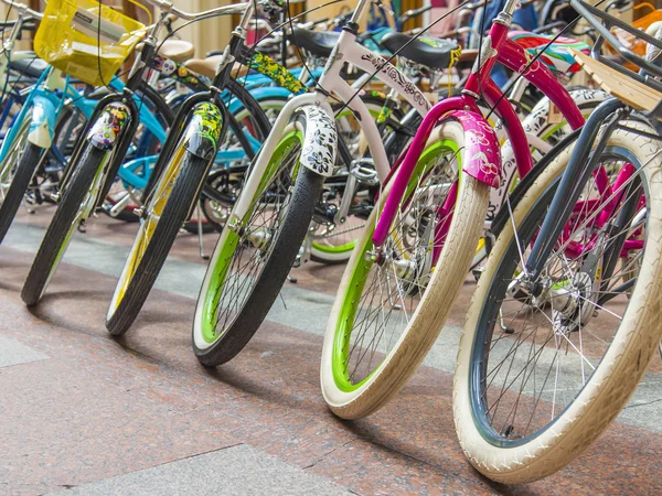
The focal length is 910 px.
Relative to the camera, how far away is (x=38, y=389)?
8.30ft

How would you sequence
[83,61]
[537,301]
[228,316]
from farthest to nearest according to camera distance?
[83,61] > [228,316] > [537,301]

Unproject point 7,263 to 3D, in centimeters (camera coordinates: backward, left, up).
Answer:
(-462, 165, -8)

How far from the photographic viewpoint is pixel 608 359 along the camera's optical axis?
5.31 feet

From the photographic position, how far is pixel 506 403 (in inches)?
86.0

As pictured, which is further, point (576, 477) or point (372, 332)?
point (372, 332)

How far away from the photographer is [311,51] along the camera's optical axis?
406 centimetres

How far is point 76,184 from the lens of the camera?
10.9 ft

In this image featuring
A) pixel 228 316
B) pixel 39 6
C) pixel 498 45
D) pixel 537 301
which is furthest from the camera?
pixel 39 6

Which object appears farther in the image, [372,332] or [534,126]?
[534,126]

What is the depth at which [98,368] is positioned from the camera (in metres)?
2.77

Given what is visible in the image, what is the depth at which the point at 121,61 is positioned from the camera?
3.62 m

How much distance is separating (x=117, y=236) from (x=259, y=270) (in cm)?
319

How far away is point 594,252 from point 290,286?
2.39 m

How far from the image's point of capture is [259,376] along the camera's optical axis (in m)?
2.80

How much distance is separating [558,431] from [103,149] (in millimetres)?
2217

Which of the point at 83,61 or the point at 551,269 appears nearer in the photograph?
the point at 551,269

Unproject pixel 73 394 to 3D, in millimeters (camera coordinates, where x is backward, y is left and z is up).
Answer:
(-2506, 712, -404)

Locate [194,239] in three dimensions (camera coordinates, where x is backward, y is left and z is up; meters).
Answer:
(-5.70, 0.86, 0.05)

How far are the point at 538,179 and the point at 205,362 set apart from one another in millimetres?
1237

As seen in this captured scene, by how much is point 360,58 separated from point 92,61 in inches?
46.2

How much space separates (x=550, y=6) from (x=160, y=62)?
2.86 metres

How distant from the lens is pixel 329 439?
2268mm
